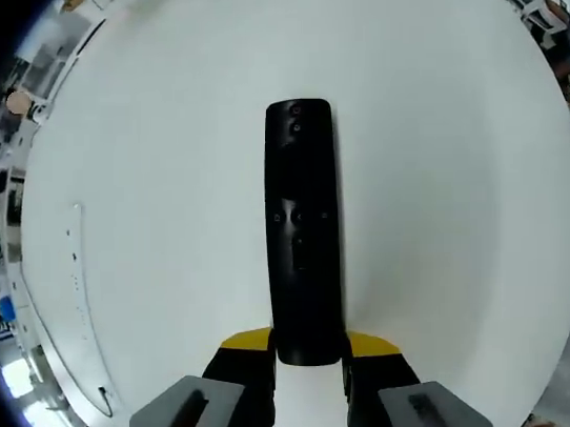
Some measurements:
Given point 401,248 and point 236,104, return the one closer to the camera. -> point 401,248
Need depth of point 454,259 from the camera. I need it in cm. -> about 10.2 cm
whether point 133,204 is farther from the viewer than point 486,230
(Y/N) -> Y
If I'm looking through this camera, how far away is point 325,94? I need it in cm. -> about 12.3 cm
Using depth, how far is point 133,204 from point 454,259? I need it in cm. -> about 23.0 cm
